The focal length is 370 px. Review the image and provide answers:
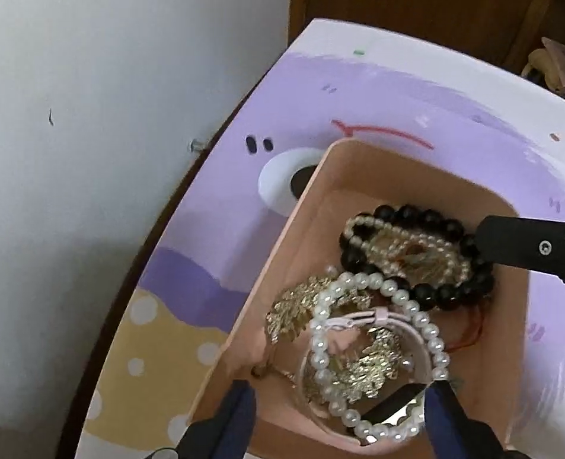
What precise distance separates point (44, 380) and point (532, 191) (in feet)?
2.886

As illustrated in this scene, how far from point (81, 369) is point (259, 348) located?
2.586ft

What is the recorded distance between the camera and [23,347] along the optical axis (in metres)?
0.548

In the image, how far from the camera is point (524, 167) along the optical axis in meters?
0.274

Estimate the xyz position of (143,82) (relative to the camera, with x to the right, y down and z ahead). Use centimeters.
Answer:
(-31.3, -33.4, 72.9)

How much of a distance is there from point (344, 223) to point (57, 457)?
3.013 ft

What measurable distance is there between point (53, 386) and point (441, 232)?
82.1cm

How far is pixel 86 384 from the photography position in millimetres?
772

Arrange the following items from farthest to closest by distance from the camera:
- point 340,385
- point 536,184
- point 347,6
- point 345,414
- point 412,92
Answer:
point 347,6 > point 412,92 > point 536,184 > point 340,385 > point 345,414

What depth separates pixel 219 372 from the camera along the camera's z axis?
14.1cm

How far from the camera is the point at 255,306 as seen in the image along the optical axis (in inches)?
6.49

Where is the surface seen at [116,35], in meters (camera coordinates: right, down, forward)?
(-0.329, -0.387, 0.586)

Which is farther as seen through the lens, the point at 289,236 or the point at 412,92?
the point at 412,92

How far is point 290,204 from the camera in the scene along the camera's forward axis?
0.796 ft

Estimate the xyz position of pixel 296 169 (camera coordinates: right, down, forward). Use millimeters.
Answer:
(9, -43, 261)

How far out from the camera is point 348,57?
359 millimetres

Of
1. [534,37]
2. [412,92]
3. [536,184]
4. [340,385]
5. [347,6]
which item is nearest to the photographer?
[340,385]

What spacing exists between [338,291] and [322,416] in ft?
0.189

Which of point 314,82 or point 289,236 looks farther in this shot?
point 314,82

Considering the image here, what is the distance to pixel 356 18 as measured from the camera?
1273 millimetres

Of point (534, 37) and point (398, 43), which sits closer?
point (398, 43)

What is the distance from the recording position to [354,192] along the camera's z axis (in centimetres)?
24.4

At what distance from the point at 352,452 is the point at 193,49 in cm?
95.4
